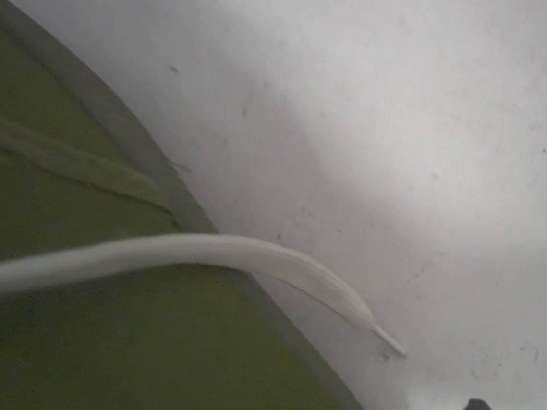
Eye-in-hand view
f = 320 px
Which is the closer of the two, the surface at (153, 118) or the surface at (527, 220)?
The surface at (527, 220), by the look of it.
Is the surface at (508, 357) nearer than 7 centimeters to the camera or not?
No.
Estimate the distance between the camera and the surface at (218, 141).
I'd estimate 12.2 centimeters.
What's the depth to the surface at (468, 100)?
10.3 centimeters or so.
How far is the surface at (477, 18) from where the picture was taken?
The camera is 10.3 centimeters from the surface at (477, 18).
Depth reading at the surface at (487, 277)?
It's 9.8 centimeters away.
